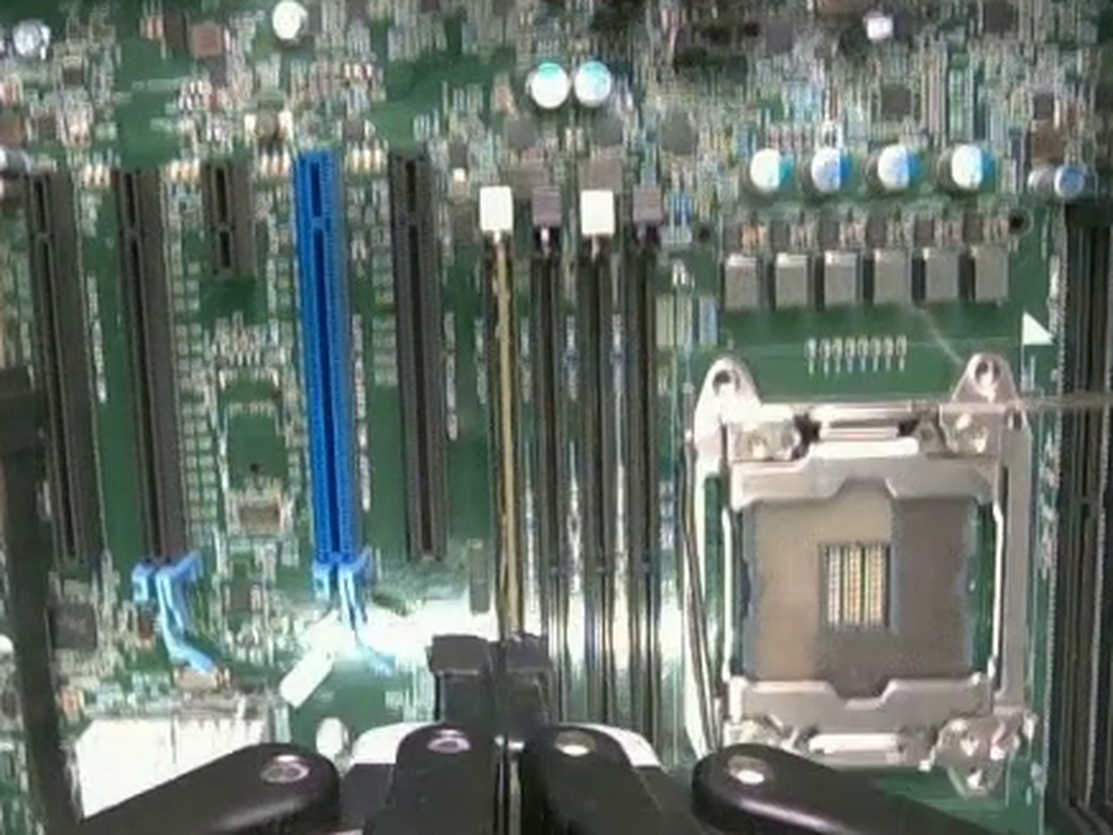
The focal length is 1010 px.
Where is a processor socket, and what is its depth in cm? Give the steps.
Pixel: (864, 524)
Opposite edges: (708, 574), (1027, 574)
Span in the image = 1027 − 708 = 319 px
True span ≈ 7.2 cm
Distance = focal length × true span ÷ span in the image = 1010 × 7.2 ÷ 319 = 22.8 cm
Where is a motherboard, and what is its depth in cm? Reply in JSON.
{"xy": [557, 287], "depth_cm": 22.3}
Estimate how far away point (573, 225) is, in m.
0.221
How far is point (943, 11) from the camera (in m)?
0.213
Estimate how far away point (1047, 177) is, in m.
0.213
